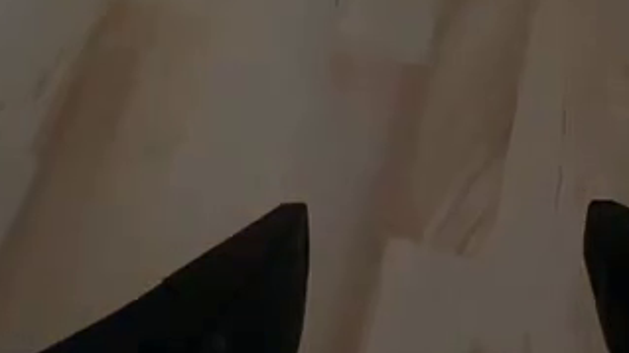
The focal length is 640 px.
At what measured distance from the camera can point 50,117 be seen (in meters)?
0.255

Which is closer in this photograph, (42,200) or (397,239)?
(42,200)

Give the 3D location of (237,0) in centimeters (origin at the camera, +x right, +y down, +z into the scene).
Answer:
(-3.3, -7.7, 27.9)

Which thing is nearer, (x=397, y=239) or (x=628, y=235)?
(x=628, y=235)

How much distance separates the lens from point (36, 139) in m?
0.253

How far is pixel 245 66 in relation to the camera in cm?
27.5

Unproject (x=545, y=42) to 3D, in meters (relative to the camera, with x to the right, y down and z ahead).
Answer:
(0.117, -0.068, 0.308)

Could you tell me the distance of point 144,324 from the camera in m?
0.069

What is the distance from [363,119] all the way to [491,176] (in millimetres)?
66

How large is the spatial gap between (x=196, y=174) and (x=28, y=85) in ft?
0.232

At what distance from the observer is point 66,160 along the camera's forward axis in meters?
0.254

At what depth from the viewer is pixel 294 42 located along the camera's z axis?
0.281 m

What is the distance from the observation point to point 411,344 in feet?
0.880

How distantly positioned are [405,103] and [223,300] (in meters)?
0.225

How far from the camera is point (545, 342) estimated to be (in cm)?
28.0

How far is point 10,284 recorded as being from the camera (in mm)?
243

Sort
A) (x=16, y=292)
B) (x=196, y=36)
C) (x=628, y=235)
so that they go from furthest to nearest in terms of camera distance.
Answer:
(x=196, y=36) → (x=16, y=292) → (x=628, y=235)

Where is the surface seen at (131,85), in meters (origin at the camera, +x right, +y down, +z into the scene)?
(-0.072, -0.037, 0.263)

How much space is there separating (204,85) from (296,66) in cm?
4.0

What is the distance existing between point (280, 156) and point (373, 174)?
0.041 metres

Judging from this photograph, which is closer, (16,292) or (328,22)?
(16,292)

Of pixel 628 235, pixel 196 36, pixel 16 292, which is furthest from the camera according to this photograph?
pixel 196 36

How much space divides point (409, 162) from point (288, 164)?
0.054 metres
